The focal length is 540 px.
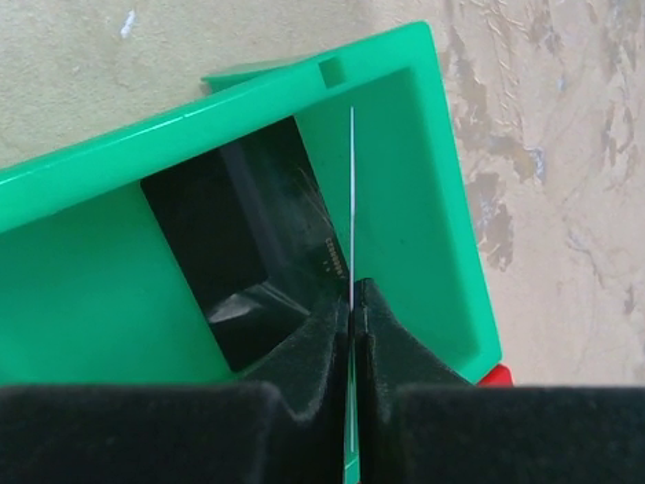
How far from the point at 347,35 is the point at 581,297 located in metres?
0.24

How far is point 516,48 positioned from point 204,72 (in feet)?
0.56

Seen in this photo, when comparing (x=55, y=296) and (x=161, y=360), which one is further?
(x=161, y=360)

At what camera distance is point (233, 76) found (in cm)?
16.9

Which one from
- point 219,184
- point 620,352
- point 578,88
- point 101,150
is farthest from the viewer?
point 620,352

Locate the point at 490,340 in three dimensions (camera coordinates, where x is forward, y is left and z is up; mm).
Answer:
(184, -58, -34)

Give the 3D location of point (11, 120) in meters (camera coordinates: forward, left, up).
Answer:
(0.167, 0.094, 0.037)

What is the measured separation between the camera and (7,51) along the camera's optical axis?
0.535ft

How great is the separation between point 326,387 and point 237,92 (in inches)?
2.87

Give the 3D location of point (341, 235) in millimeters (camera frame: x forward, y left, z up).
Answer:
(227, -8, 3)

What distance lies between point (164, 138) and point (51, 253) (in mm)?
87

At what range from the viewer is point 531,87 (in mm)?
288

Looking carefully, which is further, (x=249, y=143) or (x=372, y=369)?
(x=249, y=143)

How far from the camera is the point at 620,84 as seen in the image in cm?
33.3

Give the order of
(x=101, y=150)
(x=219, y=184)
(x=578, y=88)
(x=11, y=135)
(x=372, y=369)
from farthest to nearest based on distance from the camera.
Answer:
1. (x=578, y=88)
2. (x=219, y=184)
3. (x=11, y=135)
4. (x=101, y=150)
5. (x=372, y=369)

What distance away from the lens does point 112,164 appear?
11.0 centimetres

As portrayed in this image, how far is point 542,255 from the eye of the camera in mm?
320

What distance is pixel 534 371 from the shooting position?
0.34m

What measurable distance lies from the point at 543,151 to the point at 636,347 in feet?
0.66

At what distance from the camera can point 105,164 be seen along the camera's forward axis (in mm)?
110

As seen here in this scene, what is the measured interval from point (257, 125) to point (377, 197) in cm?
7.1

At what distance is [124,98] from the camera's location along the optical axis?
18.2 centimetres

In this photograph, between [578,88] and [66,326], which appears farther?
[578,88]
